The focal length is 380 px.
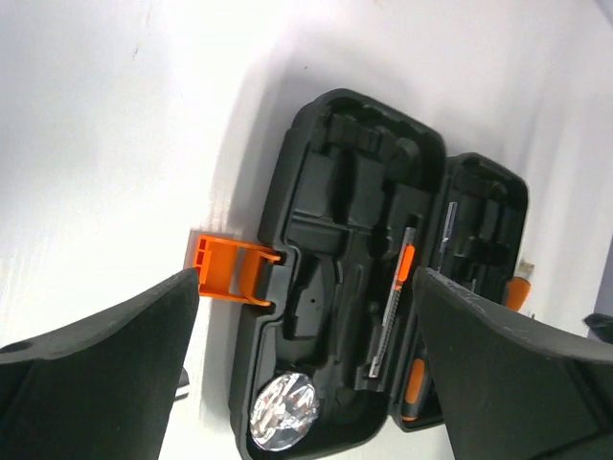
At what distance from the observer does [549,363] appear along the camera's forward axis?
6.7cm

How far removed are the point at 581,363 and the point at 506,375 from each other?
0.025 m

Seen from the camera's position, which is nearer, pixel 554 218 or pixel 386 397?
pixel 386 397

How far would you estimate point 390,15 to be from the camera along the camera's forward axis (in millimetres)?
274

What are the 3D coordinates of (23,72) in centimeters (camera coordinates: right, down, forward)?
(-12.2, -7.2, 16.4)

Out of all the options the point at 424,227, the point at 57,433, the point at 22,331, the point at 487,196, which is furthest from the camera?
the point at 487,196

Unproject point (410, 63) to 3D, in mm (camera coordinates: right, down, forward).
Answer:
(82, -136, 295)

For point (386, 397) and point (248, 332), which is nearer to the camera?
point (248, 332)

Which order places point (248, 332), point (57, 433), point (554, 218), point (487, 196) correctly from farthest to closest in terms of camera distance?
point (554, 218) > point (487, 196) > point (248, 332) > point (57, 433)

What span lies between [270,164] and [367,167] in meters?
0.064

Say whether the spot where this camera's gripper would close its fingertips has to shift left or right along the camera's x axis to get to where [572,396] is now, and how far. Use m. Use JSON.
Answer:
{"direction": "right", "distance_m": 0.045}

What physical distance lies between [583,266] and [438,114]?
0.457 m

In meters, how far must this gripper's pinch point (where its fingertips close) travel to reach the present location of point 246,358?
0.099

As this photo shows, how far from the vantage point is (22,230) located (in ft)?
0.570

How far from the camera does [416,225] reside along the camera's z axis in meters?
0.292

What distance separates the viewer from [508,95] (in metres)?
0.382

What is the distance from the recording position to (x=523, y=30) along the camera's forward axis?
0.375 meters

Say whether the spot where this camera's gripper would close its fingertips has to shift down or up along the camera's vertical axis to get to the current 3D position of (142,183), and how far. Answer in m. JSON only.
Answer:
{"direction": "up", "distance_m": 0.046}

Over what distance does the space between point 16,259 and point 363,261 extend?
21.1 centimetres

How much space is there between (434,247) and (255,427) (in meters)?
0.187

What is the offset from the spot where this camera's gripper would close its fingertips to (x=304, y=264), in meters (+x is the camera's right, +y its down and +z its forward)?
(0.000, 0.001, 0.108)

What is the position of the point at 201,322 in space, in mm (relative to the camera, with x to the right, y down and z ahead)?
(-64, 52, 235)

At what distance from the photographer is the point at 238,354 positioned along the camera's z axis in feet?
0.779

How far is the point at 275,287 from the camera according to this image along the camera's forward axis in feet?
0.726

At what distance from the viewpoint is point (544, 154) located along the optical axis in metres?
0.451

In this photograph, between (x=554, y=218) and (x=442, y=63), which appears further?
(x=554, y=218)

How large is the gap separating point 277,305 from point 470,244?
8.52 inches
